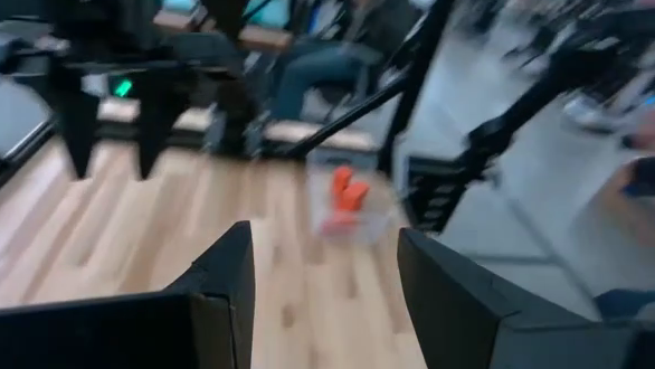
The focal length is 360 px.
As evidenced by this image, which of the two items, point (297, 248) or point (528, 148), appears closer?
point (297, 248)

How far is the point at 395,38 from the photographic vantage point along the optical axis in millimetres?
2133

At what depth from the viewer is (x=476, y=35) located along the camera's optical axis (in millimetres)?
4888

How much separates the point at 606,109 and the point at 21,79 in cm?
528.8

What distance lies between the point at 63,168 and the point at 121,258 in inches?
10.33

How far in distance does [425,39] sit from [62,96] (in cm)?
64.9

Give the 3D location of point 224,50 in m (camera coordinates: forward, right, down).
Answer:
(0.250, -0.072, -0.093)

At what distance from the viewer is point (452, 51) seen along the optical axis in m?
5.110

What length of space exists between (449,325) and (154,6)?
29.0 centimetres

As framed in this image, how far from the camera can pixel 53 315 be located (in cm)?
3.8

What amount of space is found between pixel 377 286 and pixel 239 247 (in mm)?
546

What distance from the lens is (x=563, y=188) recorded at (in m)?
3.026

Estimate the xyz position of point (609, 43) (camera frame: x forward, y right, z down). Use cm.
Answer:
(62.3, 48.2, -24.2)

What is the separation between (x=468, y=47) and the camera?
5.490 metres

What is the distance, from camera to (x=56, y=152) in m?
0.683

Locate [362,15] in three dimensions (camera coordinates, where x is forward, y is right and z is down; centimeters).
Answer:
(210.2, 20.4, -98.6)

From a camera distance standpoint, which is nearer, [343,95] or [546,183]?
[343,95]

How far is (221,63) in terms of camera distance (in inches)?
9.89

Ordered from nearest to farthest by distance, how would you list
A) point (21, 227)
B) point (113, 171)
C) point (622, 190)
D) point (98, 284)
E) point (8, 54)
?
point (8, 54)
point (98, 284)
point (21, 227)
point (113, 171)
point (622, 190)

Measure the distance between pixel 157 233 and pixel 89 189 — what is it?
0.165 metres

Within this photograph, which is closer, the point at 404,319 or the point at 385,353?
the point at 385,353

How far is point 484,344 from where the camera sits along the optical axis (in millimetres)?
63

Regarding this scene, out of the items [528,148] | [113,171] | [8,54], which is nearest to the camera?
[8,54]
